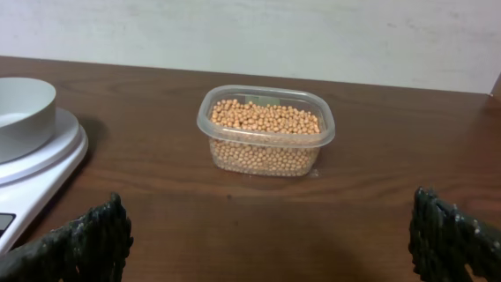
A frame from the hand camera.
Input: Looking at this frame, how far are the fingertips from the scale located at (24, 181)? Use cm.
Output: roughly 30.7 centimetres
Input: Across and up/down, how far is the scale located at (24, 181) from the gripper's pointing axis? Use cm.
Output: left by 24.1 centimetres and down by 10.1 centimetres
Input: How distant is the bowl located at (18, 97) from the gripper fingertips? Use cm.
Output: roughly 38.1 centimetres
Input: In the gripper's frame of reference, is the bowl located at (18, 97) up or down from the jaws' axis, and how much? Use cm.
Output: down by 4.1 centimetres
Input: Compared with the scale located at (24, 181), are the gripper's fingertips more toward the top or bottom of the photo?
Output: bottom
